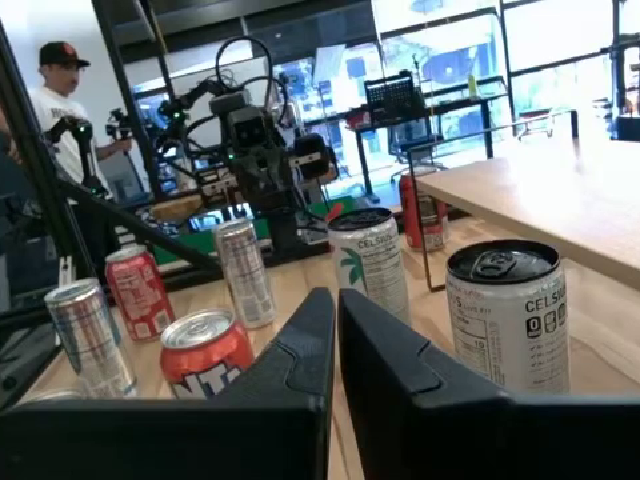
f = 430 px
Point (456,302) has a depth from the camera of 22.3 centimetres.
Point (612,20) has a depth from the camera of 352.4 centimetres.
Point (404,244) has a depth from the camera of 66.6 centimetres.
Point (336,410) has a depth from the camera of 34.4 centimetres.
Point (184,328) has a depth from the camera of 32.1 centimetres.
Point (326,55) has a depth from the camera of 379.8 centimetres.
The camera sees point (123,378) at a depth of 44.2 centimetres.
